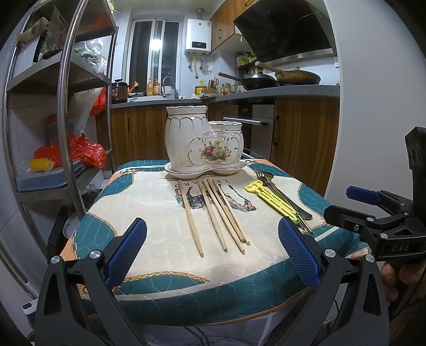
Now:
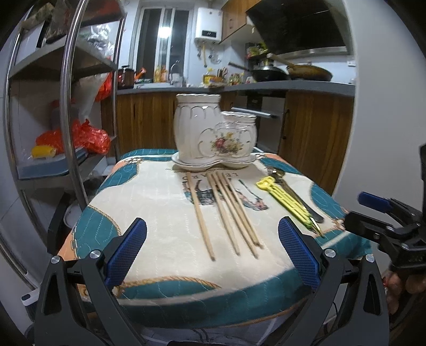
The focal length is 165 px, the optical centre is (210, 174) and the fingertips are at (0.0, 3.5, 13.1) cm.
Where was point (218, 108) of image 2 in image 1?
[205, 119]
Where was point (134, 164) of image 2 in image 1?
[130, 175]
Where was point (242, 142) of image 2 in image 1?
[230, 149]
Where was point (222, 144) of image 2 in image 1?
[211, 152]
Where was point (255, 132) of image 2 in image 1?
[242, 139]
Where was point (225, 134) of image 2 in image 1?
[213, 142]
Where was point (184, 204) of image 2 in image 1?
[176, 209]
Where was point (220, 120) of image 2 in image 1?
[207, 130]
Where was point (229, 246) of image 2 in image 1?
[217, 244]
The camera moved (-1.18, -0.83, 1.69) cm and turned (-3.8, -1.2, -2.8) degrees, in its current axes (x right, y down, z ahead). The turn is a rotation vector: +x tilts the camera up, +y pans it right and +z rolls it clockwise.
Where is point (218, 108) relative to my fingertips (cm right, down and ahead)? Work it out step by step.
In image 1: (205, 119)
Lens distortion: small
With the camera's turn undone = (205, 119) rotated by (3.8, 1.2, 2.8) degrees = (211, 106)
Disparity in x = 211 - 218 = -7 px, too small to triangulate
Depth ≈ 29.3 cm
Right of the camera ≈ 1.4 cm
Down from the camera ≈ -12.4 cm
Offset = (right, down, depth) - fingertips = (1.4, -12.4, 29.3) - (0.0, 3.5, 13.1) = (1.4, -15.9, 16.2) cm
Is that point where the fingertips would close? no
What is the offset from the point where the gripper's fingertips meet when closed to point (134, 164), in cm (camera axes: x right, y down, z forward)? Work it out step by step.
In image 1: (130, 175)
Lens distortion: small
With the camera's turn undone = (130, 175) rotated by (3.8, 1.2, 2.8) degrees = (134, 160)
Disparity in y = 160 - 164 = -4 px, too small to triangulate
Depth ≈ 33.3 cm
Right of the camera ≈ -16.7 cm
Down from the camera ≈ -2.2 cm
Offset = (right, down, depth) - fingertips = (-16.7, -2.2, 33.3) - (0.0, 3.5, 13.1) = (-16.7, -5.7, 20.2) cm
Is that point where the fingertips would close? no
